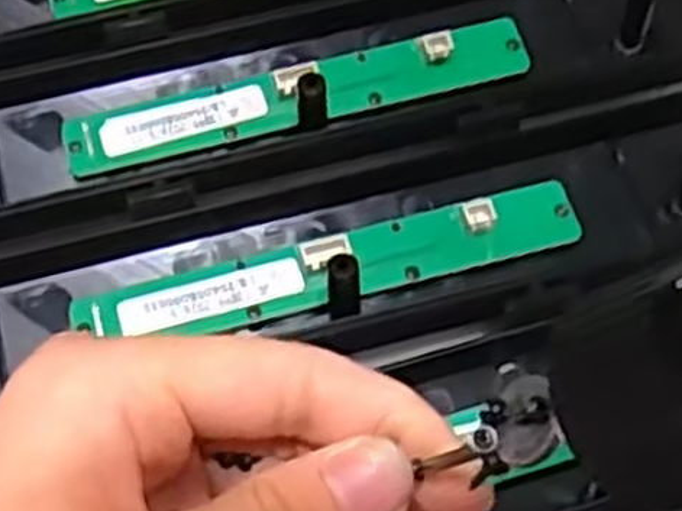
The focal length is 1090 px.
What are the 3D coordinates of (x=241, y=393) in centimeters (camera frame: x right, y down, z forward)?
(-1.8, 2.5, 19.6)

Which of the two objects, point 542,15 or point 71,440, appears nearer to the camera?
point 71,440

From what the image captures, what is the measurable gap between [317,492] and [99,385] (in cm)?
4.3

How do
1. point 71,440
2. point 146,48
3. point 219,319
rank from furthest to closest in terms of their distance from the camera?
point 146,48, point 219,319, point 71,440

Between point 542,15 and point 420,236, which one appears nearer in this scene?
point 420,236

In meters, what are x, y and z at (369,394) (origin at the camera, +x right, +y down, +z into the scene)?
(0.005, 0.026, 0.204)

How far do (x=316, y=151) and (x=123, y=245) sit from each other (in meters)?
0.059

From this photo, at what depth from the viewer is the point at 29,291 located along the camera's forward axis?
0.961ft

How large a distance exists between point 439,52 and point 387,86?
0.72 inches

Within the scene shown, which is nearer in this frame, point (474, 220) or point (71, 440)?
point (71, 440)

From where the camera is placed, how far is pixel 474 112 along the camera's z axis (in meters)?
0.302

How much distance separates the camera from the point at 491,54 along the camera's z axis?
0.329m

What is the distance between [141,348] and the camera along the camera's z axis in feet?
0.632

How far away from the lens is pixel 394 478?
0.197m

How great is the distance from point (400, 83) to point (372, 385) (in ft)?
0.463

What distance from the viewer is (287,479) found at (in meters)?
0.193

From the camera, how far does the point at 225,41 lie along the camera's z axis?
0.329 metres

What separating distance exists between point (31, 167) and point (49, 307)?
0.157ft

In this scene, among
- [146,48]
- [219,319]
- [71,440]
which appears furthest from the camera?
[146,48]

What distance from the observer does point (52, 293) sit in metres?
0.294

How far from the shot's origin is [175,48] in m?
0.324

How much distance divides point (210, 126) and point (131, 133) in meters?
0.023

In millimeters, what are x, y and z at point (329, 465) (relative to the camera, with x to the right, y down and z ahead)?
(-2, 38, 196)
